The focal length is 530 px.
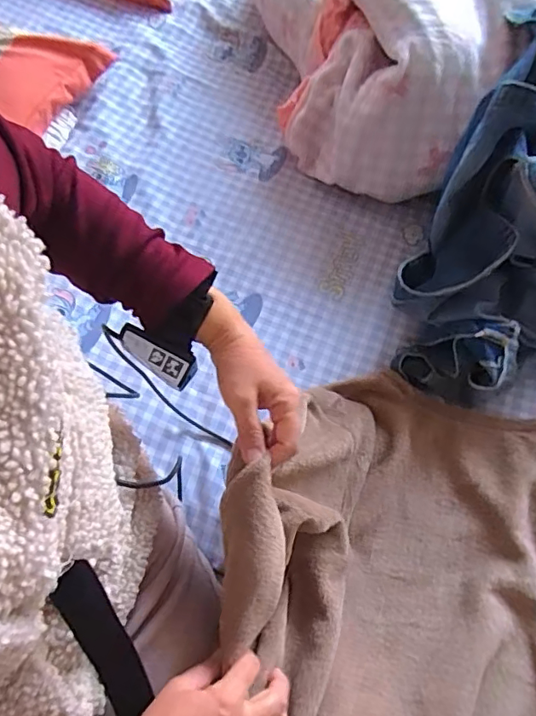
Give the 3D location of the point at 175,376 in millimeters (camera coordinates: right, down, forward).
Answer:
(-80, 19, 452)

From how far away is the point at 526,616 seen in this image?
54.9cm

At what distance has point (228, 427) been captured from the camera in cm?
65.5

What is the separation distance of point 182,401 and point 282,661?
33.3 centimetres

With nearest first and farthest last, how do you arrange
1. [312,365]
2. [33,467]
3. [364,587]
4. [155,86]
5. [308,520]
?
1. [33,467]
2. [308,520]
3. [364,587]
4. [312,365]
5. [155,86]

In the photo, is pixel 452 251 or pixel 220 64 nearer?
pixel 452 251

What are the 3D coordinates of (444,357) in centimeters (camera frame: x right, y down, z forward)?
(22.0, 0.5, 67.3)

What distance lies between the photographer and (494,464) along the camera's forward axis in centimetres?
63.2

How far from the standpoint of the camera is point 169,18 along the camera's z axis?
1072 millimetres

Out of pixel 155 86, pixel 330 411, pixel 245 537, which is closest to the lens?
pixel 245 537

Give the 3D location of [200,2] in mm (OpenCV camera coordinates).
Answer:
(-137, -697, 1116)

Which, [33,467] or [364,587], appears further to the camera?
[364,587]

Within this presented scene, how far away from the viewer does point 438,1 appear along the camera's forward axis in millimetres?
762

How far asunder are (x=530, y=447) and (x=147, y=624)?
502 millimetres

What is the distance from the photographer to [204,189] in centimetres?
87.1

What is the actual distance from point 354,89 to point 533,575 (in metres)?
0.702

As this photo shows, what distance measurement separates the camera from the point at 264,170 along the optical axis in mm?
897

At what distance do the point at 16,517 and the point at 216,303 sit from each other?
0.255 m

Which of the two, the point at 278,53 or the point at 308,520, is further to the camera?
the point at 278,53

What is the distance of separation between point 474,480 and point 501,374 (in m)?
0.129

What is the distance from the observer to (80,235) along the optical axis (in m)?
0.428

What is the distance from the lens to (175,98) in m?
0.962

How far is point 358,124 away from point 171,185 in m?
0.305
